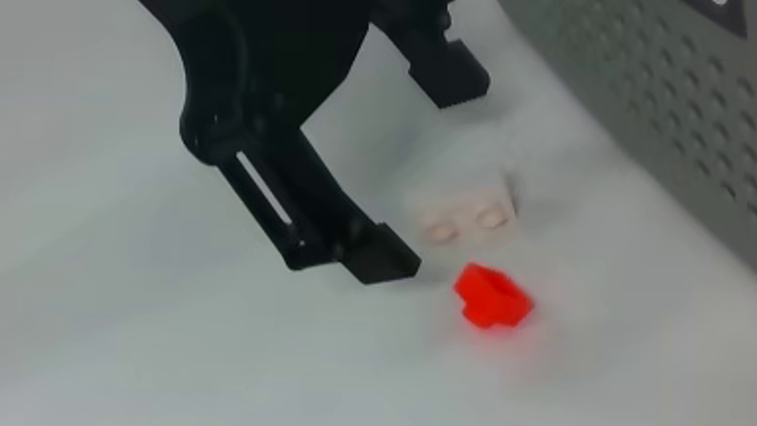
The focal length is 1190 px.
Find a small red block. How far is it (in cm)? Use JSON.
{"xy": [489, 292], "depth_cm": 34.3}
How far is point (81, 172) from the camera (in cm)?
47.4
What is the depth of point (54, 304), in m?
0.43
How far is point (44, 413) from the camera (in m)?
0.40
